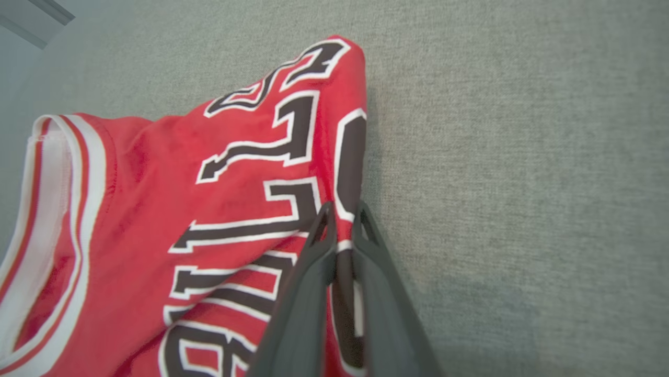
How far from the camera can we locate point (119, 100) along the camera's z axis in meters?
0.22

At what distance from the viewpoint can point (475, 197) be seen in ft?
0.34

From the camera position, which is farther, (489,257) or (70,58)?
(70,58)

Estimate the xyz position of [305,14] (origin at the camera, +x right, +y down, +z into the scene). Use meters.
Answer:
(-0.019, -0.116, 0.170)

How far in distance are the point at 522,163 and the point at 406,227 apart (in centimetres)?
5.3

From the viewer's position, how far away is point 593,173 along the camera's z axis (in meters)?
0.09

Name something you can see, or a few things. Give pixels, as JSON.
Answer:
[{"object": "garment", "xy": [183, 199]}]

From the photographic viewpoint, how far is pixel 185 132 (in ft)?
0.50

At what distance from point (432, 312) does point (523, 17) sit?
0.464 feet

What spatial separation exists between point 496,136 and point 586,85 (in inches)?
1.65

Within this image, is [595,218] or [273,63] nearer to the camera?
[595,218]

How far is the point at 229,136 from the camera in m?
0.14

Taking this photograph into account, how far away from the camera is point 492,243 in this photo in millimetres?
97

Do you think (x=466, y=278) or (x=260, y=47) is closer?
(x=466, y=278)

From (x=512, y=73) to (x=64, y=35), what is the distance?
0.54m

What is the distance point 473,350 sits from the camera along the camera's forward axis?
0.09 m

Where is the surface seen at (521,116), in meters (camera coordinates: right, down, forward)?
(0.079, -0.030, 0.106)

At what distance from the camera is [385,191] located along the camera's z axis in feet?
0.38
